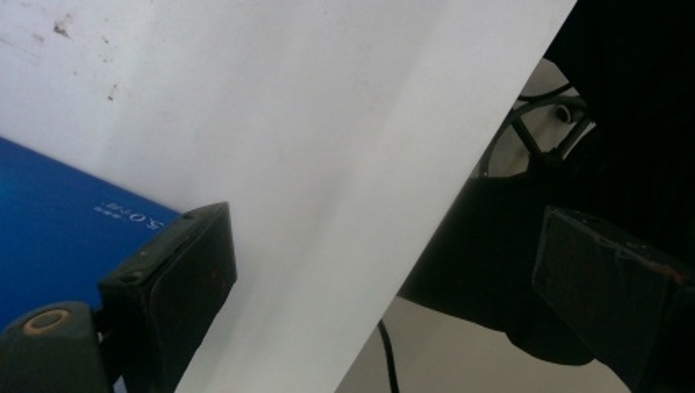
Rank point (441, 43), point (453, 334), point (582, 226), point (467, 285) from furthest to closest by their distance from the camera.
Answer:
1. point (453, 334)
2. point (467, 285)
3. point (441, 43)
4. point (582, 226)

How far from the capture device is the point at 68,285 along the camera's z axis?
13.9 cm

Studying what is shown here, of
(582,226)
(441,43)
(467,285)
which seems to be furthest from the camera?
(467,285)

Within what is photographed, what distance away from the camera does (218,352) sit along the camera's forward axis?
0.261 meters

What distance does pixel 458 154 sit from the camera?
23.1 centimetres

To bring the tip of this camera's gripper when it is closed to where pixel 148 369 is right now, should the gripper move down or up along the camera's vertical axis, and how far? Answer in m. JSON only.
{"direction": "down", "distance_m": 0.024}

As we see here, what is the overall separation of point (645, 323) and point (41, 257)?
0.196m

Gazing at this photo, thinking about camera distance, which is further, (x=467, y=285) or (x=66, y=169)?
(x=467, y=285)

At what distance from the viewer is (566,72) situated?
39.6 cm

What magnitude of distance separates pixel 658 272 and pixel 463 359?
43.64 inches

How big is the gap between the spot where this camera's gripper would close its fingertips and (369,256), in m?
0.141

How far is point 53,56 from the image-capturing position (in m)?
0.201

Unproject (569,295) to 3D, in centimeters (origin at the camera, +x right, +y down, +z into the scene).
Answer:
(5.3, 2.4, 8.4)

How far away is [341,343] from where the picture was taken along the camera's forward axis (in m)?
0.270

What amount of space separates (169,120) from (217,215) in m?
0.157

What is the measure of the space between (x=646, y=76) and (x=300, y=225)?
36.2 cm

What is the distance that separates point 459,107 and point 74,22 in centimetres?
22.9

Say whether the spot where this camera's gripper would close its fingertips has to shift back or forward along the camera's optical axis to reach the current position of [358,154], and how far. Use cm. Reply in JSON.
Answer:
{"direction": "forward", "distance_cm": 11.6}

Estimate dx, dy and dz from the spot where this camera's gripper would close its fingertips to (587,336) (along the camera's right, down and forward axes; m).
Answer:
(0.043, 0.025, -0.034)

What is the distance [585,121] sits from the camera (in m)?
0.806

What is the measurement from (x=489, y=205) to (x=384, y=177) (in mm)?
177

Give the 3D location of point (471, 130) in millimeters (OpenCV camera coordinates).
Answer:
(80, -43, 227)

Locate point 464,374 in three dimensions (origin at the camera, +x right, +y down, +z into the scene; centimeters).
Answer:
(35.3, 52.9, 105.0)

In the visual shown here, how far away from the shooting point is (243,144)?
0.726ft

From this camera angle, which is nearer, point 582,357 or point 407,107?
point 407,107

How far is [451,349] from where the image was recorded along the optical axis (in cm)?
101.1

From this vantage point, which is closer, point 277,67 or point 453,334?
point 277,67
